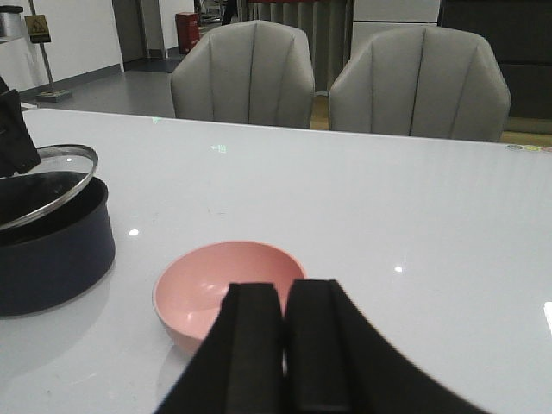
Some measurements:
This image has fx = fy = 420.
Is the separation between point x=301, y=301 and the camera under 3 in? Answer in JSON.
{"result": false}
Could you tell me how far apart point x=492, y=84 and point x=241, y=52 really are? (in inches) Round it. Answer in JSON.
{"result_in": 29}
how much behind point x=525, y=305 is point x=492, y=84
(in inches) Round it. Answer in JSON.
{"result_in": 25}
What's the camera depth reading for point x=241, y=52? (in inches) Round it. Answer in JSON.
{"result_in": 53}
